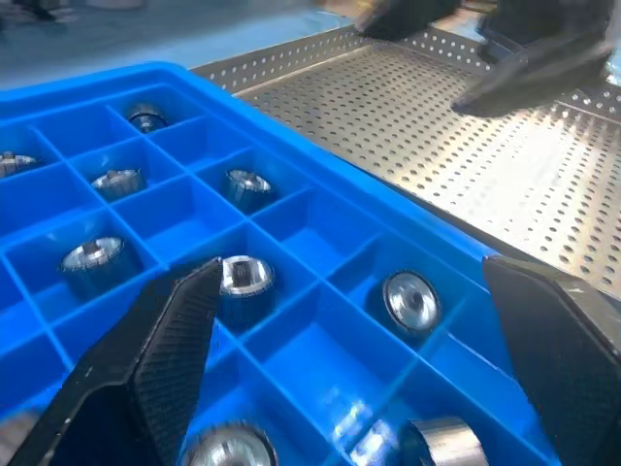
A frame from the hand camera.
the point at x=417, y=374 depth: 17.1 centimetres
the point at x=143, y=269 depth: 20.9 centimetres
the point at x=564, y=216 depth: 31.8 centimetres
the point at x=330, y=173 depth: 22.6 centimetres
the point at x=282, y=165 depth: 25.1 centimetres
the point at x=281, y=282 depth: 21.0 centimetres
